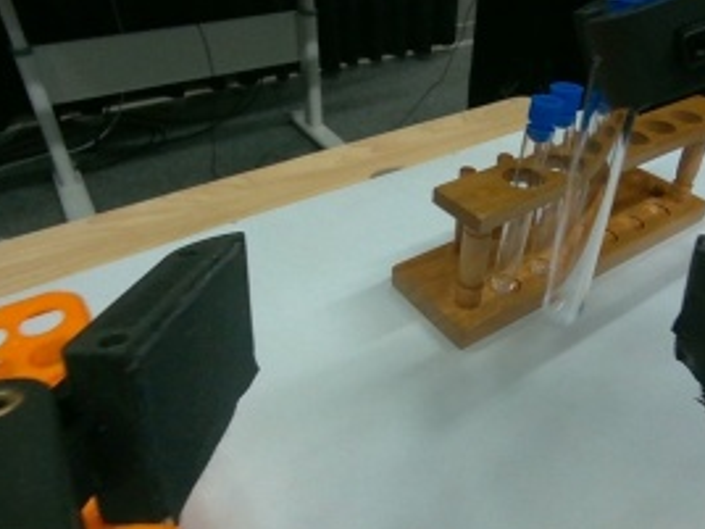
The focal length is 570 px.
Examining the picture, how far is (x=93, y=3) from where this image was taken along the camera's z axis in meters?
1.739

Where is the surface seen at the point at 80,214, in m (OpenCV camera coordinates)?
(-0.688, -0.129, 1.532)

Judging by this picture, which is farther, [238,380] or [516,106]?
[516,106]

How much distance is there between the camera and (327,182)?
1.623 ft

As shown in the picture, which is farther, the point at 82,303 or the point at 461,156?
the point at 461,156

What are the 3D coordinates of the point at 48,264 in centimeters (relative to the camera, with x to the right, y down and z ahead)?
(-20.6, 0.0, 41.3)

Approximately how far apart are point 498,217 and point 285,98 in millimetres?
2049

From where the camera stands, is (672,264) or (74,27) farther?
(74,27)

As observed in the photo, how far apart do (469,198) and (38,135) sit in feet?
6.732

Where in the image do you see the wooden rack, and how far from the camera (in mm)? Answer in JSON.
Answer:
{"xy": [498, 201], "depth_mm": 269}

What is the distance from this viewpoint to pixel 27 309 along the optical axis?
0.901 feet

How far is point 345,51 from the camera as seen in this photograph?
93.63 inches

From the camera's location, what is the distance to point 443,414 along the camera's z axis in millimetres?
277

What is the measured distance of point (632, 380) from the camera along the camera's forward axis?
28.7 centimetres

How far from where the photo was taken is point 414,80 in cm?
236.9

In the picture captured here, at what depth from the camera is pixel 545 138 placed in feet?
0.885

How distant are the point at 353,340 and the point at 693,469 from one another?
177 mm

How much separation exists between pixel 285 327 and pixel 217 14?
1.921m
